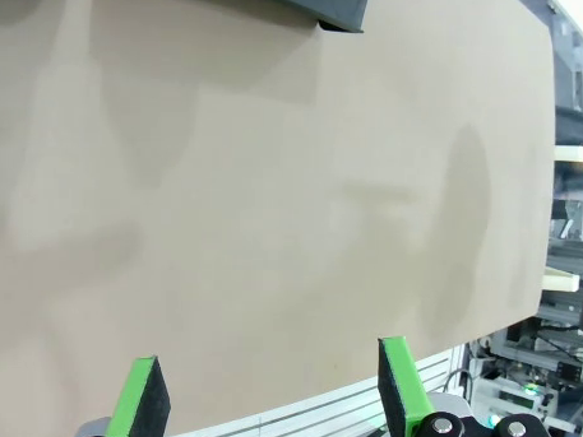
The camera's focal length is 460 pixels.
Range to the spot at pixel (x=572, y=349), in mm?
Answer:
2290 mm
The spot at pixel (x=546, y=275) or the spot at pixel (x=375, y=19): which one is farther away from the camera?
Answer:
the spot at pixel (x=546, y=275)
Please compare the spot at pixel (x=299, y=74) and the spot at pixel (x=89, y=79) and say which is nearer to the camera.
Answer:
the spot at pixel (x=89, y=79)
